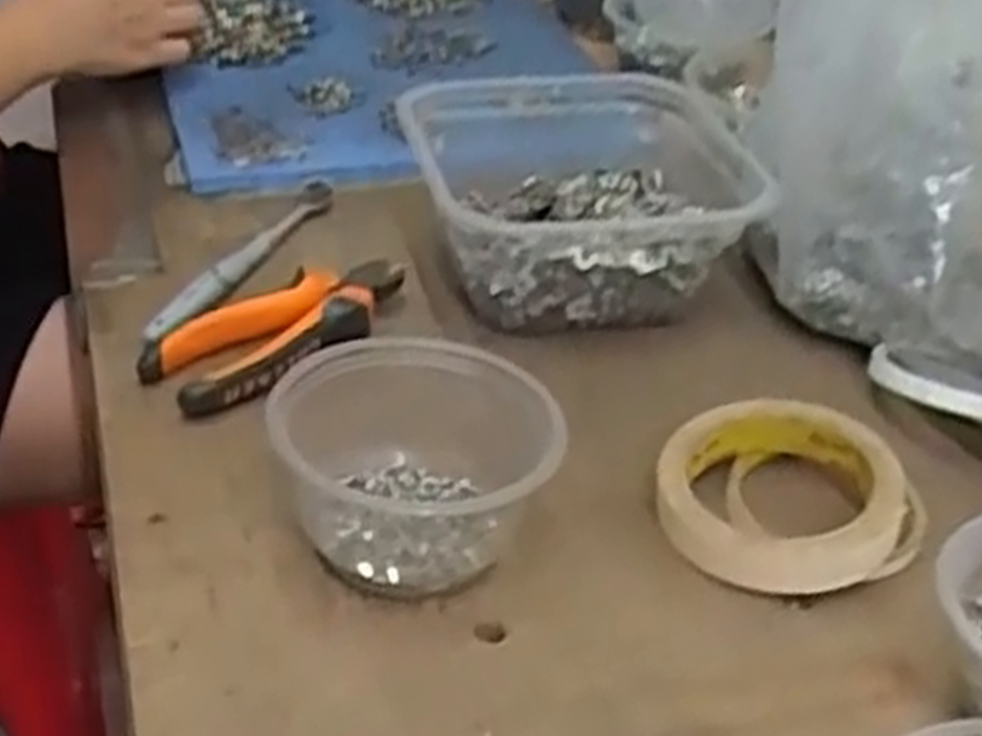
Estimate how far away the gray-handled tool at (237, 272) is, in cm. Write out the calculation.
Edges: (144, 342), (330, 184)
True size parallel to the image plane ≈ 13.2 cm
Size in pixels = √((330 - 144)² + (342 - 184)²) = 244 px
Focal length ≈ 1350 px
Distance = focal length · true size / size in pixels = 1350 · 13.2 / 244 = 73.0 cm
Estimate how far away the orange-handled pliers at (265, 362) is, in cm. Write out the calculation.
Edges: (144, 383), (390, 261)
True size parallel to the image plane ≈ 13.6 cm
Size in pixels = √((390 - 144)² + (383 - 261)²) = 275 px
Distance = focal length · true size / size in pixels = 1350 · 13.6 / 275 = 66.8 cm
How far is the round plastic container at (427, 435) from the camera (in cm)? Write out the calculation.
Edges: (266, 433), (567, 433)
True size parallel to the image plane ≈ 12.4 cm
Size in pixels = 567 - 266 = 301 px
Distance = focal length · true size / size in pixels = 1350 · 12.4 / 301 = 55.6 cm
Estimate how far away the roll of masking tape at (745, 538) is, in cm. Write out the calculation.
Edges: (656, 507), (924, 507)
True size parallel to the image plane ≈ 11.4 cm
Size in pixels = 924 - 656 = 268 px
Distance = focal length · true size / size in pixels = 1350 · 11.4 / 268 = 57.4 cm
